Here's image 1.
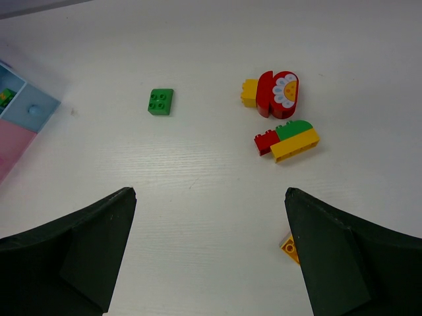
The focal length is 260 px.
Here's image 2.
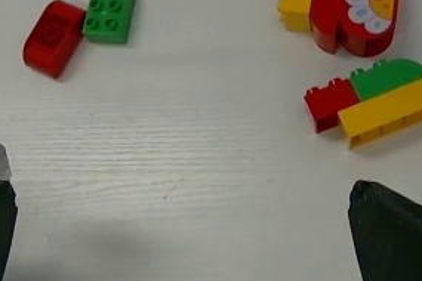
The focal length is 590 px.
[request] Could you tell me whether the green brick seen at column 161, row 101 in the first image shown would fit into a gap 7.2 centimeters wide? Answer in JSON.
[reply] {"answer": true}
